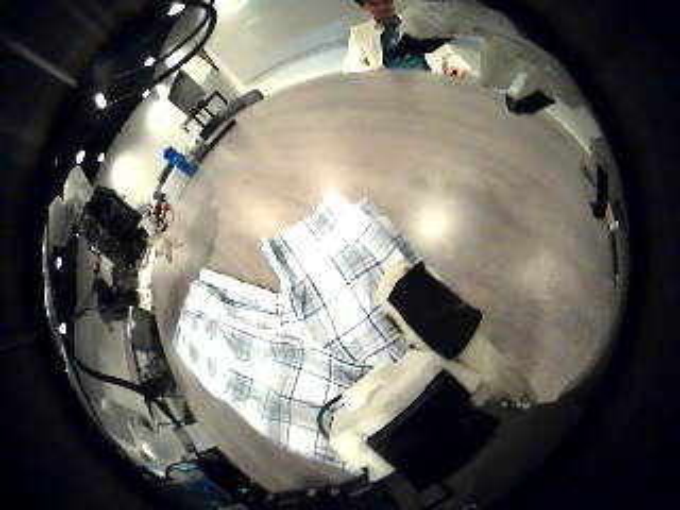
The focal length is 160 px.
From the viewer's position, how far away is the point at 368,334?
0.391 feet

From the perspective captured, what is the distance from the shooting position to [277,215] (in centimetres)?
23.8

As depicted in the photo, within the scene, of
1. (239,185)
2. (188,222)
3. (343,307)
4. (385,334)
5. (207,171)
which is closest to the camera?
(385,334)

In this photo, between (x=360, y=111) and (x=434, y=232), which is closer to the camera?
(x=434, y=232)

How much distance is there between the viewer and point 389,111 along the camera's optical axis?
235 mm

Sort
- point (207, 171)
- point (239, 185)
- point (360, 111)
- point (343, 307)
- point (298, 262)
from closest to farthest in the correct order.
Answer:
point (343, 307) → point (298, 262) → point (360, 111) → point (239, 185) → point (207, 171)

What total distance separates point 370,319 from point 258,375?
14.0 centimetres

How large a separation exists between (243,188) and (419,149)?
1.145 ft

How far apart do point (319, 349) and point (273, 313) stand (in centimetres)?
7.2

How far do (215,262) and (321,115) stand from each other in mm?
400

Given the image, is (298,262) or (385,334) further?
(298,262)

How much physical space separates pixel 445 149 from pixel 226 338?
0.38m

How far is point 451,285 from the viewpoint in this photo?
128 mm

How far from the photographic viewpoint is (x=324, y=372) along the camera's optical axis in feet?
0.40

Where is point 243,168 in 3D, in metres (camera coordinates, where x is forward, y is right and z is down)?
(0.353, -0.236, -0.213)

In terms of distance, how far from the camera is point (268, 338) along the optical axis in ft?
0.49

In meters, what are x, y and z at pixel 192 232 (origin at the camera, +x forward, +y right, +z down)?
(0.367, -0.413, -0.053)

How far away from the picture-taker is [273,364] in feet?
0.46

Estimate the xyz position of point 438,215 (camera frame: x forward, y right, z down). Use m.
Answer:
(0.152, 0.112, -0.038)

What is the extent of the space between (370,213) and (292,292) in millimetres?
113

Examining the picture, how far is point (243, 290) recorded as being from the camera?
0.673 feet

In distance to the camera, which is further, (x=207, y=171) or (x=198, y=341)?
(x=207, y=171)

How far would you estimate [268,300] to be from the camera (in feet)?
0.59
